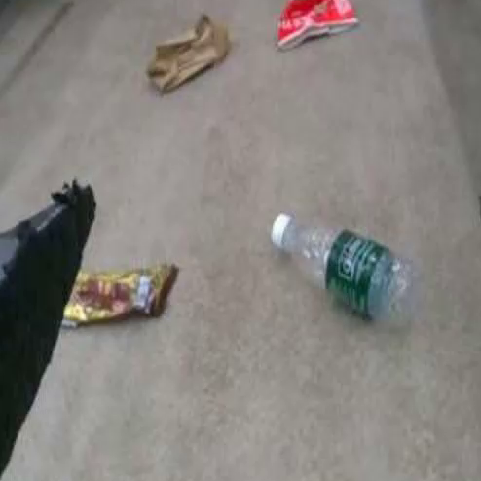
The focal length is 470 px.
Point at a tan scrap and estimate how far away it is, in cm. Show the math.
Location: (188, 53)
Edges: (149, 80), (226, 28)
Apparent size = √((226 - 149)² + (80 - 28)²) = 93 px
Real size ≈ 18.0 cm
Distance from the camera = focal length · real size / apparent size = 470 · 18.0 / 93 = 91.0 cm
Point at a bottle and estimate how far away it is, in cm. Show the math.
Location: (351, 275)
Edges: (270, 230), (408, 299)
Apparent size = √((408 - 270)² + (299 - 230)²) = 154 px
Real size ≈ 17.8 cm
Distance from the camera = focal length · real size / apparent size = 470 · 17.8 / 154 = 54.3 cm
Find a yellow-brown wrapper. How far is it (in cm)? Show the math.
Location: (118, 292)
Edges: (118, 270), (122, 319)
Apparent size = √((122 - 118)² + (319 - 270)²) = 49 px
Real size ≈ 6.5 cm
Distance from the camera = focal length · real size / apparent size = 470 · 6.5 / 49 = 62.3 cm
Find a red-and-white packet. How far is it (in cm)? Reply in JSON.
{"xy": [316, 12], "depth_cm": 97.2}
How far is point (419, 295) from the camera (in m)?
0.539
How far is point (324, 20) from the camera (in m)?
0.959
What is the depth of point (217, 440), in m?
0.485
